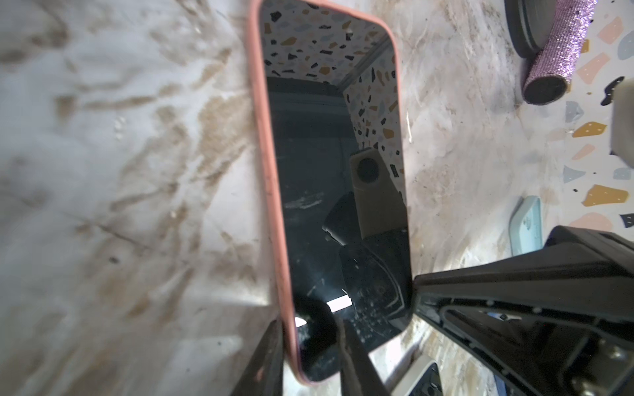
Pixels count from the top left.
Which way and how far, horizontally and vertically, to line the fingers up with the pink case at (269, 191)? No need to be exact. Just 2 cm to the left and 5 cm up.
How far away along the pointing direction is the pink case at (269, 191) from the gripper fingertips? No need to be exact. Around 2 cm forward.
